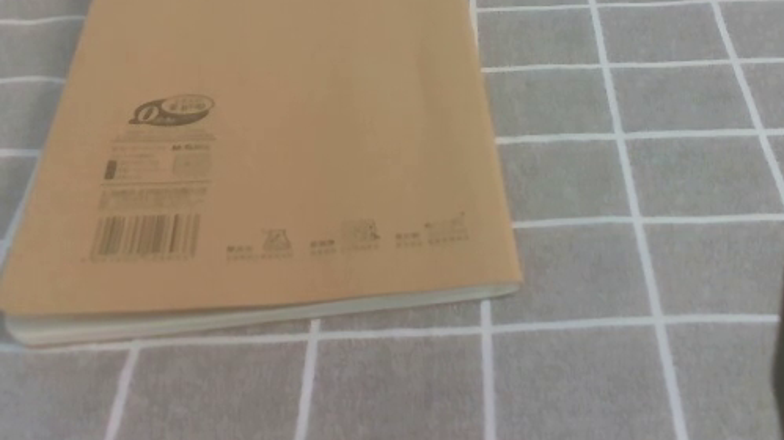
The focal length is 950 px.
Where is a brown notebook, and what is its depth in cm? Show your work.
Pixel: (285, 110)
Endpoints: (47, 140), (484, 90)
Span in pixels = √((484 − 47)² + (140 − 90)²) = 440 px
Physical span ≈ 15.3 cm
Depth = focal length × physical span / span in pixels = 950 × 15.3 / 440 = 33.0 cm
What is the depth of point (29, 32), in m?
0.395
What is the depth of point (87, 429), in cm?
25.8
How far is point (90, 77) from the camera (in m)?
0.354
